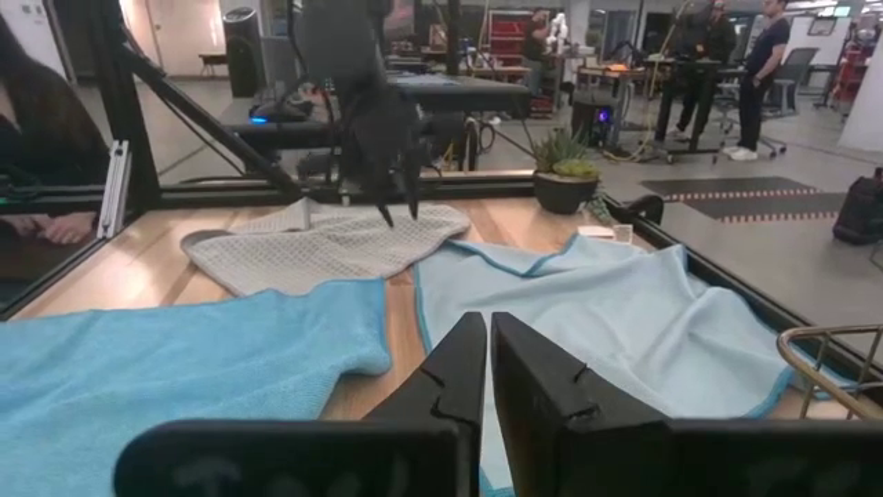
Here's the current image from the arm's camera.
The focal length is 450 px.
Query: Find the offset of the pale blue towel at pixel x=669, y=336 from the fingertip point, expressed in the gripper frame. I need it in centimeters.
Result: Right: 19.6 centimeters, then down: 16.1 centimeters, then forward: 26.0 centimeters.
